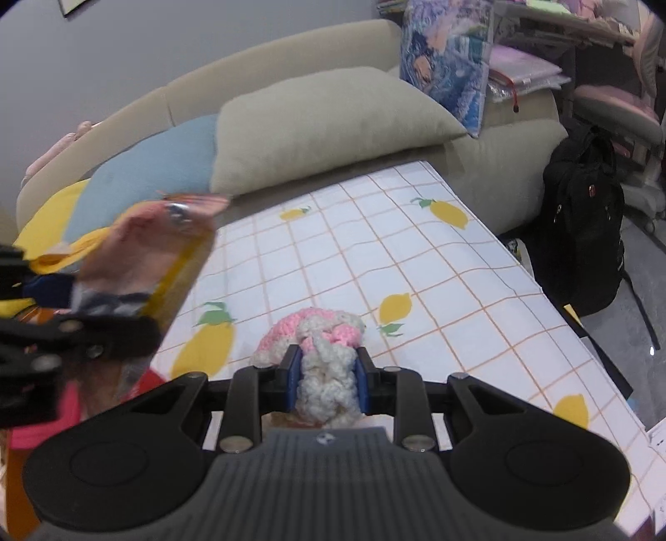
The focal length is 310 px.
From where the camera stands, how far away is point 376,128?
458 mm

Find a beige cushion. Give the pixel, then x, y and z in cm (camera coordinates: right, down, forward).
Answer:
[329, 125], at (0.2, -24.8, 45.6)

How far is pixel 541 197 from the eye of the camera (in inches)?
24.41

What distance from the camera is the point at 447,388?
0.289ft

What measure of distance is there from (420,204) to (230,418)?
40.0 cm

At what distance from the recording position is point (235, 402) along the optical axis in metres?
0.07

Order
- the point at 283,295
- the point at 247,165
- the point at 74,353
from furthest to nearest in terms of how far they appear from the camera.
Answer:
the point at 247,165 > the point at 283,295 > the point at 74,353

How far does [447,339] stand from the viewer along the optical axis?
257 mm

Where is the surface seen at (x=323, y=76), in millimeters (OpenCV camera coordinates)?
(-12, -473, 614)

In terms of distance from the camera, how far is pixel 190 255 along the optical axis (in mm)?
120

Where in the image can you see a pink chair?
(616, 104)

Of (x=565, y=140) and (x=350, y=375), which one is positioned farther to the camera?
(x=565, y=140)

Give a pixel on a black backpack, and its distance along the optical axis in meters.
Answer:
(583, 225), 0.485 meters

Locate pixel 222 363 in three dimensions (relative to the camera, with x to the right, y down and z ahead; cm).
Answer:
(-10.6, 8.3, 29.6)

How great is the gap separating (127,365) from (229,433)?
0.06 meters

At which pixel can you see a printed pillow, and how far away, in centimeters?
[450, 63], 50.4 centimeters

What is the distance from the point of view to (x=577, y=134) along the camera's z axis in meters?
0.51

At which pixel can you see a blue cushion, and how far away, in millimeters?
(154, 167), 522 millimeters

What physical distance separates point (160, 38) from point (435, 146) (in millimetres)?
1187

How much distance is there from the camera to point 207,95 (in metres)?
0.93

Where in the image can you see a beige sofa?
(291,63)

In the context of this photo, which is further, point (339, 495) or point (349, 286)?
point (349, 286)

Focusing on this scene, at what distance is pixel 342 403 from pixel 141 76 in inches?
56.71
